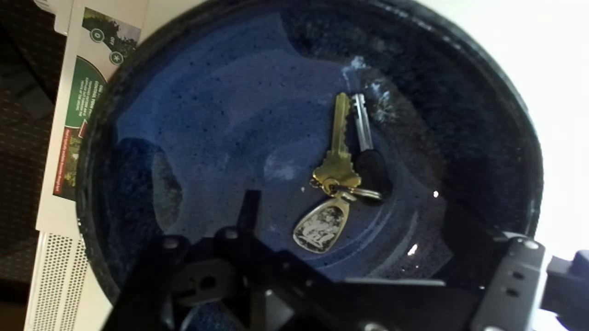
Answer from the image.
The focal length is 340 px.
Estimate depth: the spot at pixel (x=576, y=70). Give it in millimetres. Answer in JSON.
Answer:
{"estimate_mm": 191}
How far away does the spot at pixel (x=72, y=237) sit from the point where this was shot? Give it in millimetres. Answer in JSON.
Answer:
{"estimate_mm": 391}
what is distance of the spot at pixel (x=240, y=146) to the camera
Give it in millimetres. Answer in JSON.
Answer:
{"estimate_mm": 176}
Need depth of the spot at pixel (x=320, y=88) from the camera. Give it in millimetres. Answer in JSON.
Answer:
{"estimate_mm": 162}
